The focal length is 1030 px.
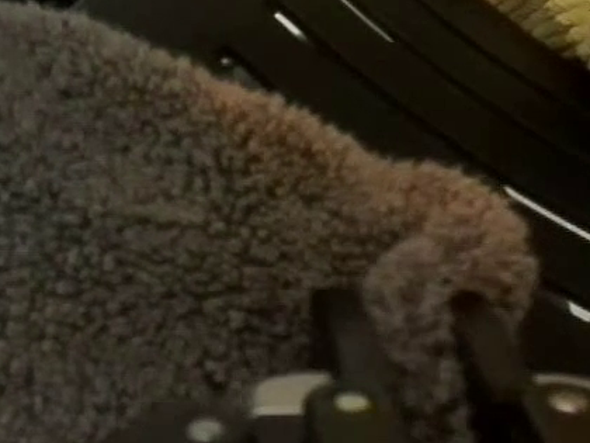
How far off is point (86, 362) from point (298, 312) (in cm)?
3.5

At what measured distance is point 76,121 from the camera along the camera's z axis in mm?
170

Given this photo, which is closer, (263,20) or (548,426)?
(548,426)

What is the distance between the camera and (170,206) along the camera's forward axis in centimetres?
16.9

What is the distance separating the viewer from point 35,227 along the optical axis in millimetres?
163

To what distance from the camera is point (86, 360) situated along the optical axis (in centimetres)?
15.8

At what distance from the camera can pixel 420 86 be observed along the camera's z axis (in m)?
0.274

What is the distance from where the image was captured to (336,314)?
0.508 feet

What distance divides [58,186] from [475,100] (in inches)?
5.58

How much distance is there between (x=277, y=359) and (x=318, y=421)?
1.81 inches

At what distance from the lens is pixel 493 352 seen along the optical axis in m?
0.147

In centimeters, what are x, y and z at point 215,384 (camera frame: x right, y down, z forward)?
(-1.3, 2.6, 16.2)

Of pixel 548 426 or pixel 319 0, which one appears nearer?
pixel 548 426

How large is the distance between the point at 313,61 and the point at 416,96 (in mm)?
28

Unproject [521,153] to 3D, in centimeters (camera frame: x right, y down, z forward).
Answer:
(5.6, -1.7, 26.4)

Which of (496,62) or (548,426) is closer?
(548,426)

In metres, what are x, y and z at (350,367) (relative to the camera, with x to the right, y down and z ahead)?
(0.007, 0.020, 0.139)

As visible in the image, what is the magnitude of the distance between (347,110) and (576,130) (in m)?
0.064

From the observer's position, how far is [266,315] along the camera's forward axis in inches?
6.57

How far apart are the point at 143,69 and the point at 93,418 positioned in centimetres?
5.9

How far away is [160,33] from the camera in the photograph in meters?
0.254
